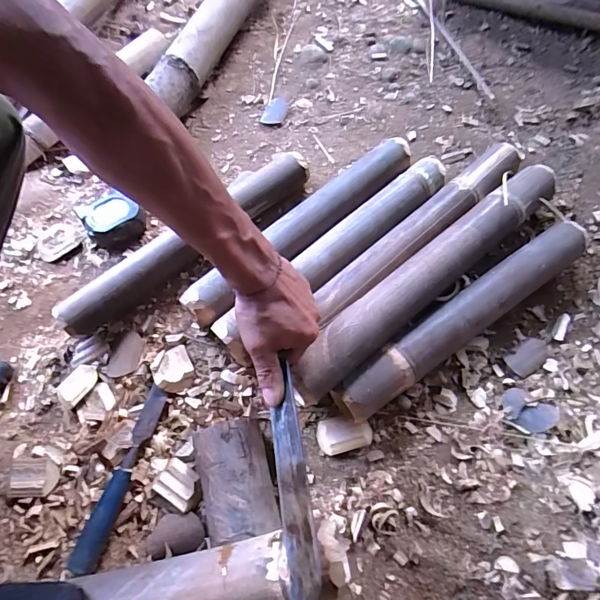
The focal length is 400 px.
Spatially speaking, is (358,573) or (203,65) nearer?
(358,573)

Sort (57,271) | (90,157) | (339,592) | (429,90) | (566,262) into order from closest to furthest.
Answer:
1. (90,157)
2. (339,592)
3. (566,262)
4. (57,271)
5. (429,90)

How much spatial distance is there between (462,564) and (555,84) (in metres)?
0.763

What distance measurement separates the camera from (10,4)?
0.205m

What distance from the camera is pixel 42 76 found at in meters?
0.223

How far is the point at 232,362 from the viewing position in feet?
1.679

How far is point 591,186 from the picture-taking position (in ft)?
1.988

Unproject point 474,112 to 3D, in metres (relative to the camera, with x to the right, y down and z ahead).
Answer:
(0.295, -0.318, 0.683)

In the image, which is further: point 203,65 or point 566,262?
point 203,65

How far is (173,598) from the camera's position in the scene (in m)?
0.333

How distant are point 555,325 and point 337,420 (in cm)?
31.4

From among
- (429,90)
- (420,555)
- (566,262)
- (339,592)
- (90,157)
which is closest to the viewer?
(90,157)

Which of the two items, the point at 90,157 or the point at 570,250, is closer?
the point at 90,157

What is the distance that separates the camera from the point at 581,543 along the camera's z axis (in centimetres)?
40.8

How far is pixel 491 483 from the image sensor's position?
0.444 m

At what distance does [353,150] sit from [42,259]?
507 mm

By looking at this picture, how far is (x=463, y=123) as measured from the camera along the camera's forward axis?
2.212 feet

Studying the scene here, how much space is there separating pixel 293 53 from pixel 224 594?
0.825 m

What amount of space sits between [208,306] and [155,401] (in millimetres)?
134

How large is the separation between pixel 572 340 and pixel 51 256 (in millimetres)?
732

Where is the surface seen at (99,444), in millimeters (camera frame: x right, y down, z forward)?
(-236, 170, 474)

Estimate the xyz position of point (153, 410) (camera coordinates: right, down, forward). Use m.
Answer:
(-0.178, 0.134, 0.489)

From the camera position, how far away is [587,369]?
1.657ft
